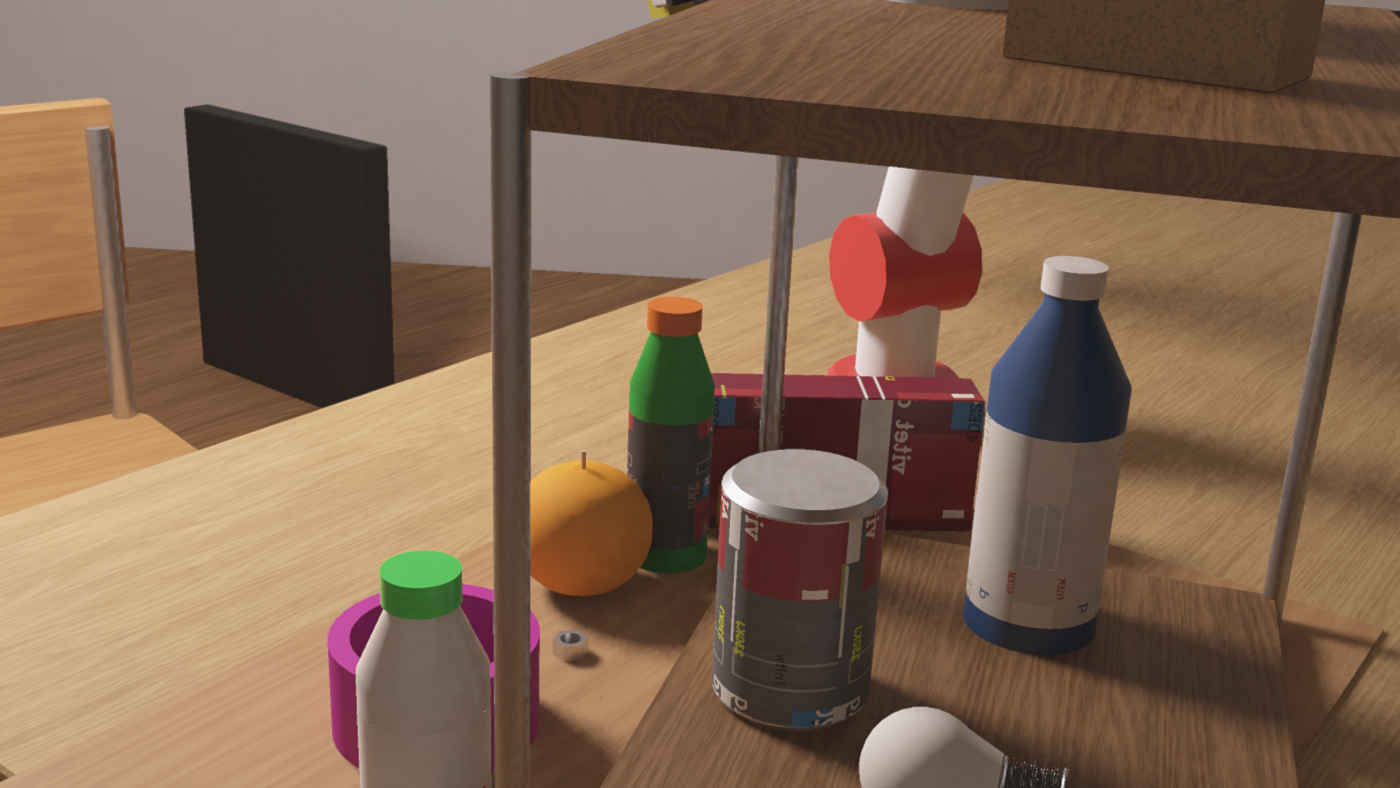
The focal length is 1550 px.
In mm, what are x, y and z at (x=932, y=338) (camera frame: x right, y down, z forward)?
(161, -39, 1073)

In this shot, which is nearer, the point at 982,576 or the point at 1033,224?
the point at 982,576

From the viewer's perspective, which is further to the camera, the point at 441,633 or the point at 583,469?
the point at 583,469

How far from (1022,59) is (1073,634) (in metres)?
0.348

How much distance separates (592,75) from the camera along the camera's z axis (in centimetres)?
46.0

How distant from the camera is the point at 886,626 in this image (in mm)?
791

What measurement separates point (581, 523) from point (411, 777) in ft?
0.806

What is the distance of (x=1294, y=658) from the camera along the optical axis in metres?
0.809

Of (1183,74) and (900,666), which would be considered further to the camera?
(900,666)

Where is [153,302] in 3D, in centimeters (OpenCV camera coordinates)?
(-134.3, -22.5, 379.8)

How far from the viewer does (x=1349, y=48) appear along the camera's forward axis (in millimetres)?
589

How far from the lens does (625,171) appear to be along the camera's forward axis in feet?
13.414

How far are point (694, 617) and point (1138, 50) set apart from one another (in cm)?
42.3

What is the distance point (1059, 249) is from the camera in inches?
61.77

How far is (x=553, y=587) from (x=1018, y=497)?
249 millimetres

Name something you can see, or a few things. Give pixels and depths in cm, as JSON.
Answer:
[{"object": "nut", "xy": [570, 645], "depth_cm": 77.4}]

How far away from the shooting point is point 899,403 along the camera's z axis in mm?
903

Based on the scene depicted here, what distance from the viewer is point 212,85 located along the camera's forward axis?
406.8 centimetres
